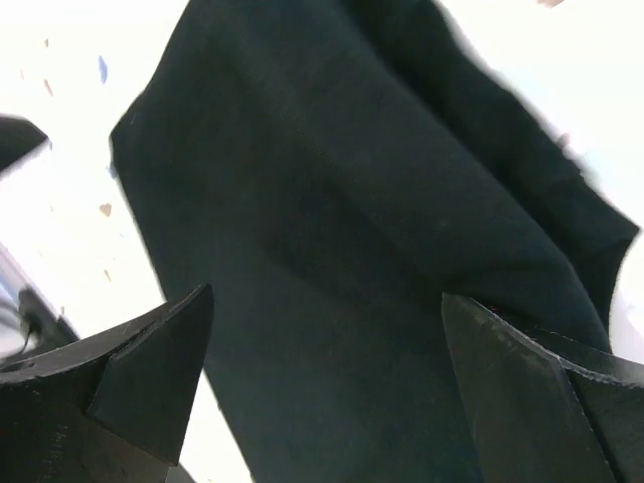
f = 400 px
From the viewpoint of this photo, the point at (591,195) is 13.1 cm away.
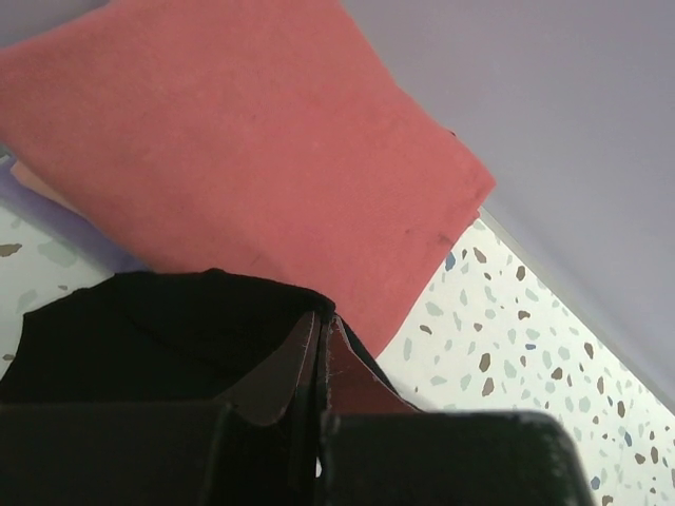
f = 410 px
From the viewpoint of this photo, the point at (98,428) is 3.2 cm away.
